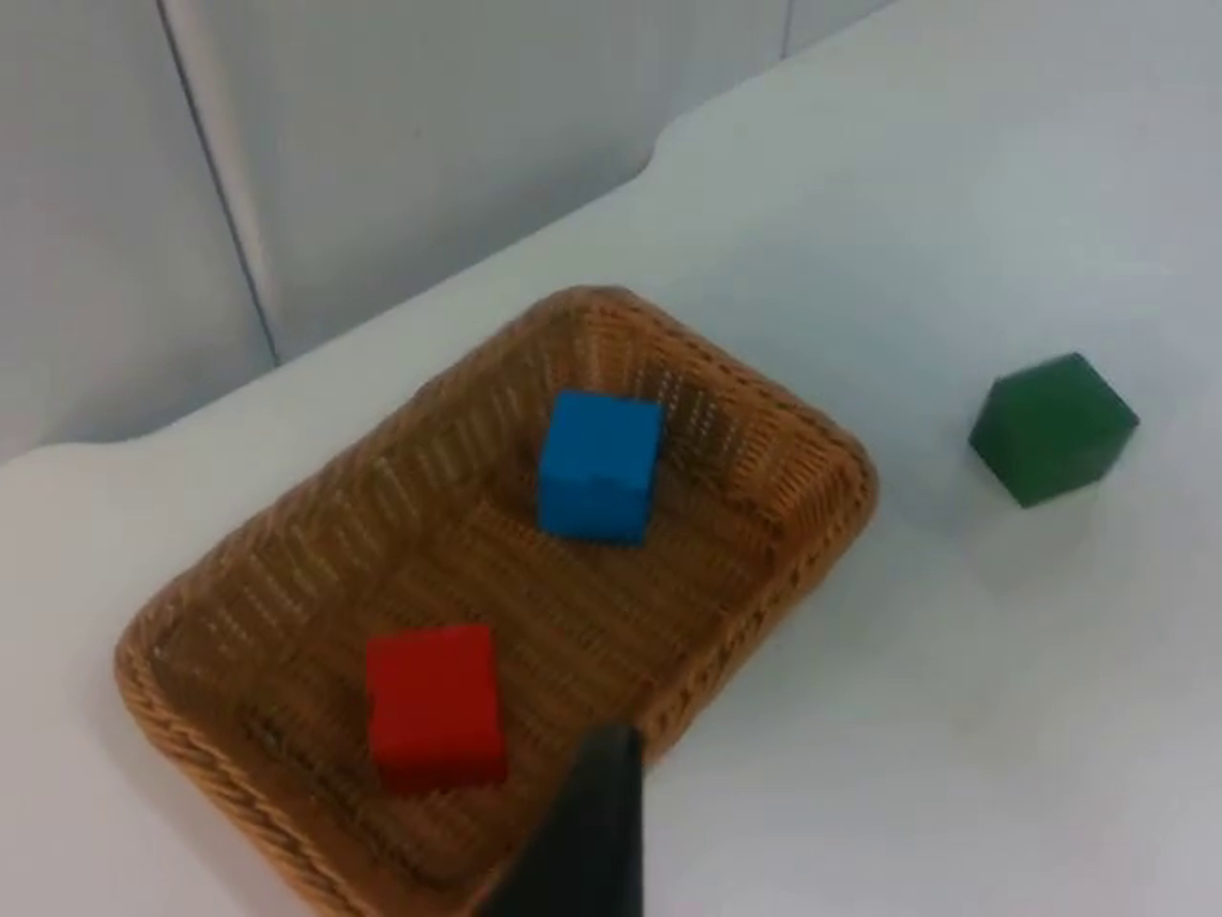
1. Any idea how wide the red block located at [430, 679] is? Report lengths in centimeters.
4.7 centimeters
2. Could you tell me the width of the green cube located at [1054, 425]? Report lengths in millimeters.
67 millimeters
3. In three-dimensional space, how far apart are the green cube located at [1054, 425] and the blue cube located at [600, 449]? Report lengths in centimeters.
21.5 centimeters
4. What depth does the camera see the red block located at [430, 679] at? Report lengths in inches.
17.8 inches
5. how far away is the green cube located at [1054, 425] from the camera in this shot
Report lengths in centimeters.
55.1 centimeters
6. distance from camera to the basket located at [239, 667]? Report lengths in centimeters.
49.9 centimeters
